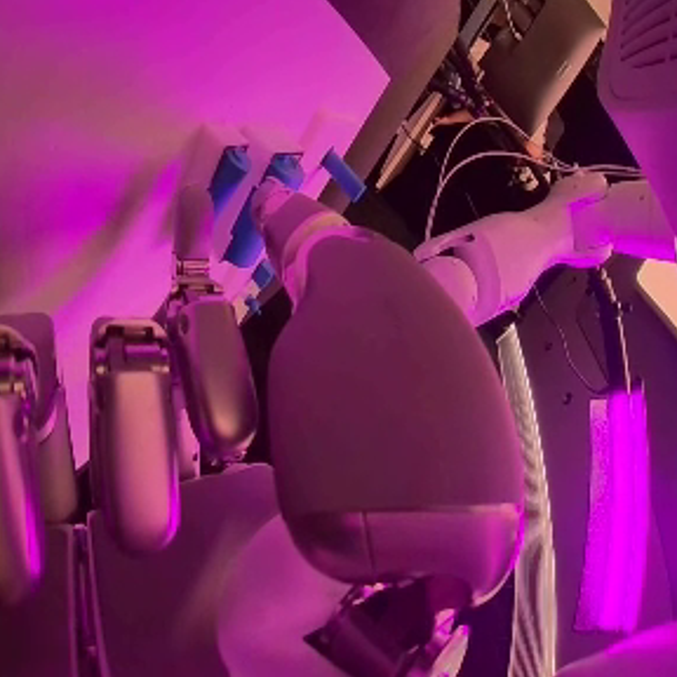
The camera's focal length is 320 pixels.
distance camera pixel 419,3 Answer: It's about 9.7in away.
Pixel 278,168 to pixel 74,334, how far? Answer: About 4.9in, straight-line.
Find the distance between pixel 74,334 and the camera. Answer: The camera is 4.6in from pixel 74,334.
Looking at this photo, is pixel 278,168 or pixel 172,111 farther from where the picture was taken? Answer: The more distant is pixel 278,168.
